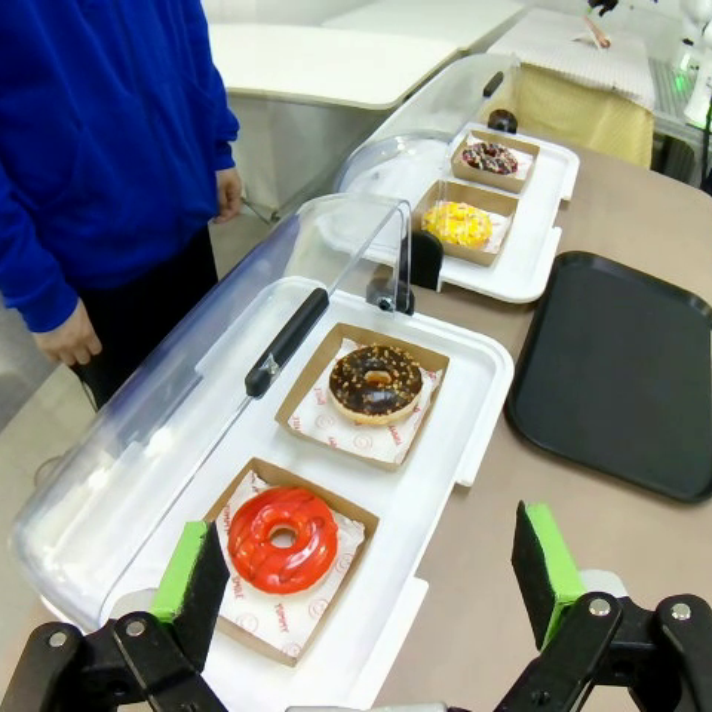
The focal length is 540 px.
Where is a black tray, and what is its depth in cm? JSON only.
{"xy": [617, 392], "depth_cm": 54.6}
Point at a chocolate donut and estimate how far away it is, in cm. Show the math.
Pixel: (377, 378)
Opposite edges: (330, 385), (422, 385)
Size in pixels = 422 - 330 = 92 px
Actual size ≈ 9.1 cm
Distance = focal length · actual size / size in pixels = 540 · 9.1 / 92 = 53.4 cm
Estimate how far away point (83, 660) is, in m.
0.086
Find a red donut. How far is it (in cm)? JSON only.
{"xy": [278, 570], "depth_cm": 39.9}
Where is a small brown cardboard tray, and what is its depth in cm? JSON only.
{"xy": [275, 475], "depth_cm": 46.8}
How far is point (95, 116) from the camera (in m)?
0.582
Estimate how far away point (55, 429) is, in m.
1.628
